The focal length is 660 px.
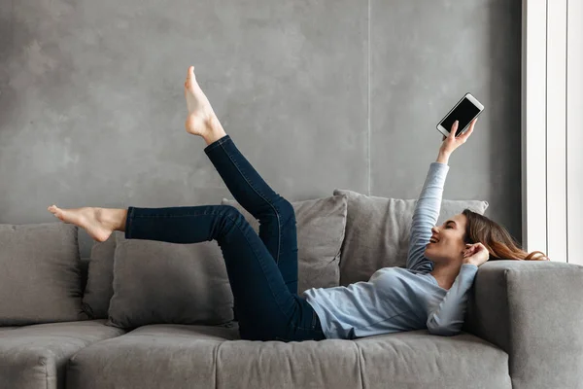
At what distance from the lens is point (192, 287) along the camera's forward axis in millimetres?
2447

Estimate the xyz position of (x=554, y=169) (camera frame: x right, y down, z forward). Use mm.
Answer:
(1175, -111, 2949)

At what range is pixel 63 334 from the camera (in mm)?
2170

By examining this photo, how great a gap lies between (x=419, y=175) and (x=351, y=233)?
1.96 ft

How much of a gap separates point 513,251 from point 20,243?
74.6 inches

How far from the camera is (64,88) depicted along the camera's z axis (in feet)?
10.1

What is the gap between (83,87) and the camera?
308 cm

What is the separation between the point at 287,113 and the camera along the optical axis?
308cm

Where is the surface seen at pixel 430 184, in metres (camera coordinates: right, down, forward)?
(0.52, -0.04, 2.46)

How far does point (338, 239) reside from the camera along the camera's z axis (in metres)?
2.61

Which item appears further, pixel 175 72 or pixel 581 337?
pixel 175 72

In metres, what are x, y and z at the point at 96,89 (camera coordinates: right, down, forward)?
(-0.91, -0.49, 3.08)

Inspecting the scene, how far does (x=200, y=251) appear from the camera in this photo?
8.23 feet

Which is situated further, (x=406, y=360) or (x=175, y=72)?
(x=175, y=72)

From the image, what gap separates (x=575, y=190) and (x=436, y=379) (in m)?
1.56

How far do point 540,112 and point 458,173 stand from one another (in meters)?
0.45

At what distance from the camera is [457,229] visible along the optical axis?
2.21 meters

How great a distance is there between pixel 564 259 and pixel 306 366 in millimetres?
1689

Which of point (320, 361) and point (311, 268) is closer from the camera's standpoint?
point (320, 361)

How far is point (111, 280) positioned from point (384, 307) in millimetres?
1212

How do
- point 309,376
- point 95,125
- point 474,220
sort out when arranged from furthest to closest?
point 95,125, point 474,220, point 309,376

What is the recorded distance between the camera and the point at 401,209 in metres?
2.65

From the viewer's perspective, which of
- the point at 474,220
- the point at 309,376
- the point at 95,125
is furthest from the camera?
the point at 95,125
